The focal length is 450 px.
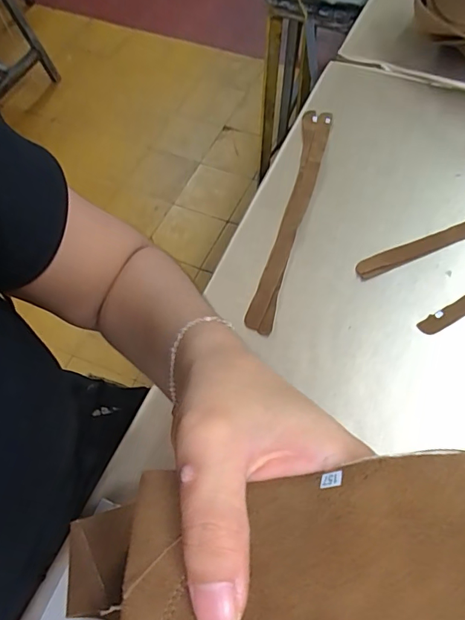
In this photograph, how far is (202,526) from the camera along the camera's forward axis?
12.3cm

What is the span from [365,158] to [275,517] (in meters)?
0.520

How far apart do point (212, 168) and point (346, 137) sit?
1066 millimetres

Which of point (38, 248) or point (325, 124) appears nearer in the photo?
point (38, 248)

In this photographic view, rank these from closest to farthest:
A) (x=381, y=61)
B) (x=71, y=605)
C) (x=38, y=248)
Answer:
1. (x=38, y=248)
2. (x=71, y=605)
3. (x=381, y=61)

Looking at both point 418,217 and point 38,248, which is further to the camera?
point 418,217

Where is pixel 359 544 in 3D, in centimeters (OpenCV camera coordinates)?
(3.6, 6.6, 11.5)

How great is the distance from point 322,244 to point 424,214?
0.118 m

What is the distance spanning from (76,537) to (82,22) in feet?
7.057

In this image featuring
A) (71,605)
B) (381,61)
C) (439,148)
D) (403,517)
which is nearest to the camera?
(403,517)

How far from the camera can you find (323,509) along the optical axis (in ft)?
0.410

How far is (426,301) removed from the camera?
0.451 m

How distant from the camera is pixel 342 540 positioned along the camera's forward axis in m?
0.118

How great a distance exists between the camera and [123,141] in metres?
1.793

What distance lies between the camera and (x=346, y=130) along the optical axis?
1.980 feet

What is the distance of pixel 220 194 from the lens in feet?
5.055

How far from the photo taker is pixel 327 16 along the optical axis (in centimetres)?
104.9

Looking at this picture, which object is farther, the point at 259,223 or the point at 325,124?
the point at 325,124

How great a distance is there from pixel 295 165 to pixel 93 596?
48.8cm

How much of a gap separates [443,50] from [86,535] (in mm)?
710

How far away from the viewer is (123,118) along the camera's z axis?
71.71 inches

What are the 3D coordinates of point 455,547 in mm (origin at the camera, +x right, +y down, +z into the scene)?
(60, 64, 109)

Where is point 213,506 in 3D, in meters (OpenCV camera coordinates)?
(-0.005, 0.058, 0.125)
